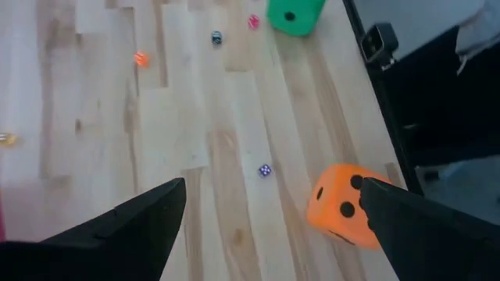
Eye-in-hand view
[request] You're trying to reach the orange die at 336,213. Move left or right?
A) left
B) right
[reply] B)
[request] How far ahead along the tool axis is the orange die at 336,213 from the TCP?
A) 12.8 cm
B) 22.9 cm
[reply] A)
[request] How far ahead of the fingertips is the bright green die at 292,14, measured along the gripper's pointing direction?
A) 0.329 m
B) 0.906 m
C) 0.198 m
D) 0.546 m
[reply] A)
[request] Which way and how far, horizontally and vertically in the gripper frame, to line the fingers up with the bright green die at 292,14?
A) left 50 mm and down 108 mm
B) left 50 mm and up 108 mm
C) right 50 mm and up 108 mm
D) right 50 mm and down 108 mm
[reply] C)
